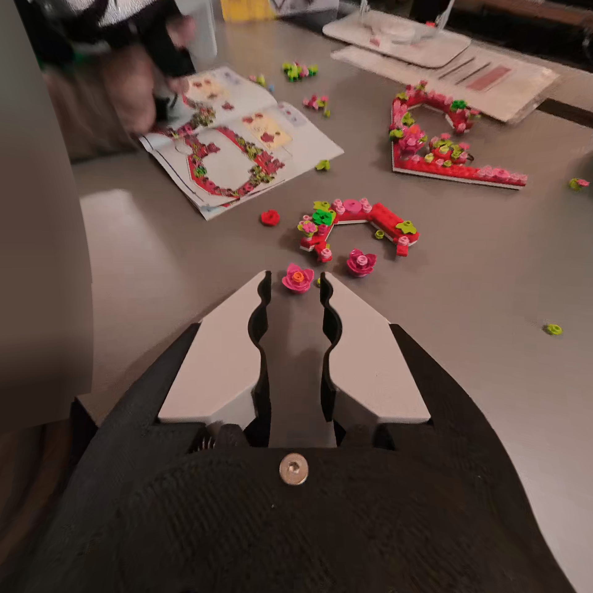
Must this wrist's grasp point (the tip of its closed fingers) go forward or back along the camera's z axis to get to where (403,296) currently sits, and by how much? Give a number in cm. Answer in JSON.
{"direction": "forward", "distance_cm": 3.4}

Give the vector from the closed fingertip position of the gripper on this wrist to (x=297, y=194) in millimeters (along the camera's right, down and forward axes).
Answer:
(1, -84, 85)

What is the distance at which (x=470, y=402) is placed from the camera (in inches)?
2.62

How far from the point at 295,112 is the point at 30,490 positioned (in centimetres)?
40.8

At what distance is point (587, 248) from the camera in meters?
0.216

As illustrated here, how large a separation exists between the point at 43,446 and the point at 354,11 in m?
0.820

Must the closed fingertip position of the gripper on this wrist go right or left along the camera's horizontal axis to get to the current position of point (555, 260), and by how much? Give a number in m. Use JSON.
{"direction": "right", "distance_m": 0.217}

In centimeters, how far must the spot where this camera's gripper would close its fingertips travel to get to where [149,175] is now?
20.0

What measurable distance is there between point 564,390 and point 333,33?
1.941 feet

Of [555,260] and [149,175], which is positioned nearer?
[555,260]

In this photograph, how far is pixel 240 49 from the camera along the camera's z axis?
39.5 cm

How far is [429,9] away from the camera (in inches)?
48.09

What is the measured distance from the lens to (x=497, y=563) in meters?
0.039

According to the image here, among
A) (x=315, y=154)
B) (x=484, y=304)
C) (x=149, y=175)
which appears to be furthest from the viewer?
(x=315, y=154)

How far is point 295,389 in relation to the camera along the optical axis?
0.502 ft

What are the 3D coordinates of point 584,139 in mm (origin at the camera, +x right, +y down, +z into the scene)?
(349, -190, 301)

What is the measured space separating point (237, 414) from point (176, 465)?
1.9 centimetres

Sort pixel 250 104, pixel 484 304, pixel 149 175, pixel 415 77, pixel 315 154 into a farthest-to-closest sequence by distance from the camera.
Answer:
pixel 415 77
pixel 250 104
pixel 315 154
pixel 149 175
pixel 484 304

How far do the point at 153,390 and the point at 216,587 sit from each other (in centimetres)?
4.7

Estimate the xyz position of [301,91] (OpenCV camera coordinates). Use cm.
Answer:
(0.7, -27.8, 33.7)

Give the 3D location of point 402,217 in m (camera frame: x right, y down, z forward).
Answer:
(0.097, -0.072, 0.228)

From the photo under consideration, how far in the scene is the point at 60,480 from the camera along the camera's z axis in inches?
6.95

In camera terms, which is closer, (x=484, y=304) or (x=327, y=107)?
(x=484, y=304)

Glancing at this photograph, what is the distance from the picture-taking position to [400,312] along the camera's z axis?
7.13 inches

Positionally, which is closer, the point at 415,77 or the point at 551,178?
the point at 551,178

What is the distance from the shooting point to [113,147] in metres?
0.250

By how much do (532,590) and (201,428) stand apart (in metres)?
0.064
